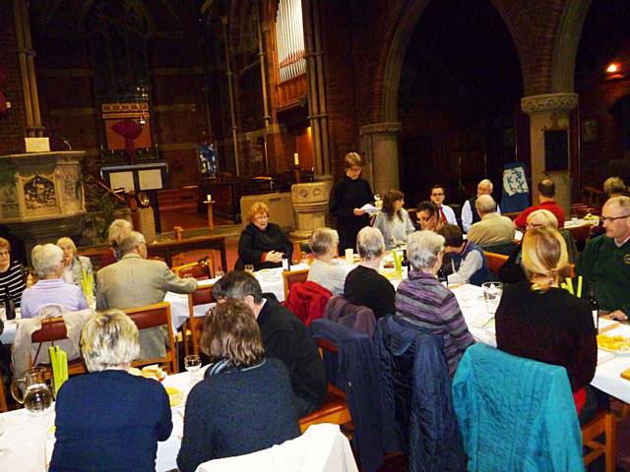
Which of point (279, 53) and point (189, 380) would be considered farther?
point (279, 53)

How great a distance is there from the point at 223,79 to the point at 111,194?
888cm

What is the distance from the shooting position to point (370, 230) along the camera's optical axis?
12.8ft

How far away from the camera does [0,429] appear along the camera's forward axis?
2479 millimetres

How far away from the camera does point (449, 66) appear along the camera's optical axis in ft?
44.3

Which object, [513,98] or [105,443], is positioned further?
[513,98]

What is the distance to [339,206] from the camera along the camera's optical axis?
668cm

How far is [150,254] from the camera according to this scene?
7.79 meters

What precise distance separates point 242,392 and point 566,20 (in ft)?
24.4

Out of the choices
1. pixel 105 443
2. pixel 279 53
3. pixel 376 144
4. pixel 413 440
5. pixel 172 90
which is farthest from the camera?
pixel 172 90

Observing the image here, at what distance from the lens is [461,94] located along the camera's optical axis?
45.1ft

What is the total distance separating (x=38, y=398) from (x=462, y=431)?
1907 mm

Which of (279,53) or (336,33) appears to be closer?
(336,33)

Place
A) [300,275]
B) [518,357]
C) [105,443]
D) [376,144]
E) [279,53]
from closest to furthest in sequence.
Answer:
[105,443], [518,357], [300,275], [376,144], [279,53]

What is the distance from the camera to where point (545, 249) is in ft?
8.77

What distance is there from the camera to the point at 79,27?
17922mm

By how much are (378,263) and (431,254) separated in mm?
782

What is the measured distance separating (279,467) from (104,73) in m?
18.9

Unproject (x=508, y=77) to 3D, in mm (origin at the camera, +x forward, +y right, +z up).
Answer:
(13055, 4245, 3489)

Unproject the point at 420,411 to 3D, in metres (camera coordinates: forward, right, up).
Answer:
(2.78, 0.49, -0.82)

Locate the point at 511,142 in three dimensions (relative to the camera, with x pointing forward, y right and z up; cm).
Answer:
(1359, 449, 215)

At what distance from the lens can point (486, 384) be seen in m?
2.49

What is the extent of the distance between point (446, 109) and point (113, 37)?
35.9ft
